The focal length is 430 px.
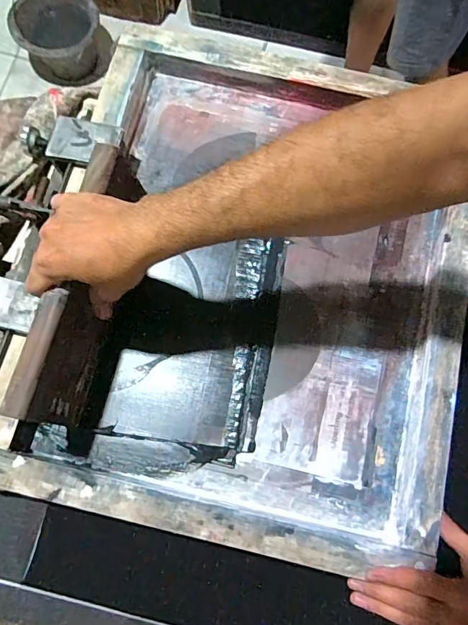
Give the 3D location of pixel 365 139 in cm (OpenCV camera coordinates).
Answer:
(8.3, -10.7, 28.0)

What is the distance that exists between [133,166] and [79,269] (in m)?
0.257

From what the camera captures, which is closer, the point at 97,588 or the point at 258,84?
the point at 97,588

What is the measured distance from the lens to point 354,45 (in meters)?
1.384

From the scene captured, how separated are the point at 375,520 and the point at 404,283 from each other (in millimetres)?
269

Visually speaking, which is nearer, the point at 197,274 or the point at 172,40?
the point at 197,274

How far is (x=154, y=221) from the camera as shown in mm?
341

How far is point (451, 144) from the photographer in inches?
10.41

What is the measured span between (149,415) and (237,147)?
35.3 centimetres

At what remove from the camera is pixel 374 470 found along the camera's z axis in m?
0.452

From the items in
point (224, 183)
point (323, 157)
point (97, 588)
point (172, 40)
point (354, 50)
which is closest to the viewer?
point (323, 157)

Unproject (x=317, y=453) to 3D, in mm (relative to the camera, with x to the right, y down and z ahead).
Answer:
(92, 155, 459)

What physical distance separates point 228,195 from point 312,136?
2.72 inches

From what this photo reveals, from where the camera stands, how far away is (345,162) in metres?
0.286

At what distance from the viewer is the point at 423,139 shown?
0.875ft

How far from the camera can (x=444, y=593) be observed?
0.379 m

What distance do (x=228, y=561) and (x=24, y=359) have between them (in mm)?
307

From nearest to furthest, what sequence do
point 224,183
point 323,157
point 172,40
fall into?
point 323,157 < point 224,183 < point 172,40

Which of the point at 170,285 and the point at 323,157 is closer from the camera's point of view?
the point at 323,157

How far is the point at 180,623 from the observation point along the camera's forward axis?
0.421 meters

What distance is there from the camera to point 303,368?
487mm

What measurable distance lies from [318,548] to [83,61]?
1.568 m

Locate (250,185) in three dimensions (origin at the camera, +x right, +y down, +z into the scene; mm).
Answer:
(12, -88, 316)
